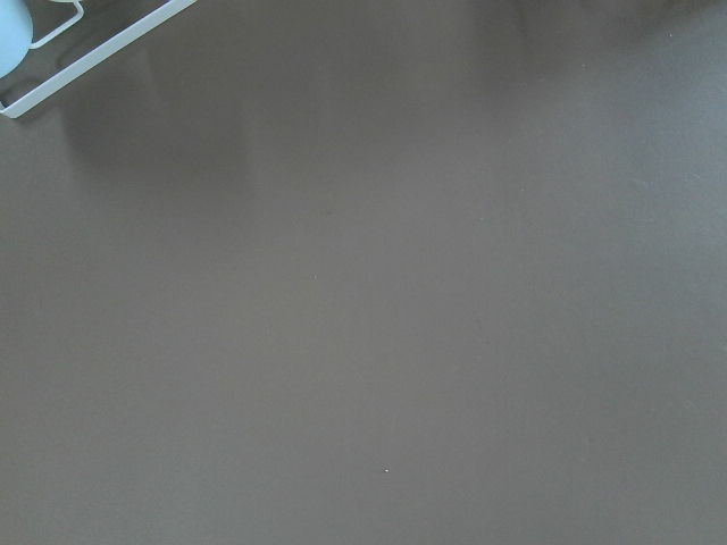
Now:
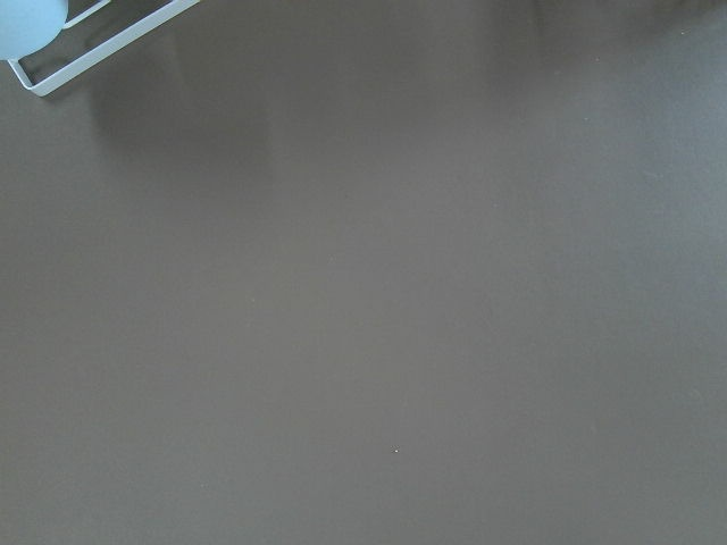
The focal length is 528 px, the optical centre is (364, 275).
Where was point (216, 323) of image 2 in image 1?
[199, 345]
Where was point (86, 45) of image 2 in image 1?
[58, 65]
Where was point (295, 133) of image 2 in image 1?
[275, 149]
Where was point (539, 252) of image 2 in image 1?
[527, 264]
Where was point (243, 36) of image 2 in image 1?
[219, 51]
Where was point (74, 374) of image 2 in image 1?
[56, 400]
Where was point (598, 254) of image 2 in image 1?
[587, 265]
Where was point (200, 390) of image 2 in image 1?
[185, 413]
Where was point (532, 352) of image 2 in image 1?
[522, 366]
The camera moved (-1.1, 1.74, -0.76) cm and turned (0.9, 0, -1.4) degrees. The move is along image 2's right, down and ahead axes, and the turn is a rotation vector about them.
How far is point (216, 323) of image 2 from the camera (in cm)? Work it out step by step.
Same point in image 1: (199, 345)
Lens distortion: small
Corrected for the turn = (199, 345) rotated by (-0.9, 0, 1.4) degrees = (197, 349)
Parallax in y = 349 − 323 = 26 px
Pixels from centre = 349 − 275 = 74 px
Depth = (focal length × move down − pixels from centre × move ahead) ÷ parallax = (528 × 1.74 − 74 × (-0.76)) ÷ 26 = (918.72 − (-56.24)) ÷ 26 = 974.96 ÷ 26 = 37.5 cm
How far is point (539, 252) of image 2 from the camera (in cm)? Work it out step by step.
Same point in image 1: (527, 264)
Lens distortion: small
Corrected for the turn = (527, 264) rotated by (-0.9, 0, 1.4) degrees = (527, 276)
Parallax in y = 276 − 252 = 24 px
Pixels from centre = 276 − 275 = 1 px
Depth = (focal length × move down − pixels from centre × move ahead) ÷ parallax = (528 × 1.74 − 1 × (-0.76)) ÷ 24 = (918.72 − (-0.76)) ÷ 24 = 919.48 ÷ 24 = 38.3 cm
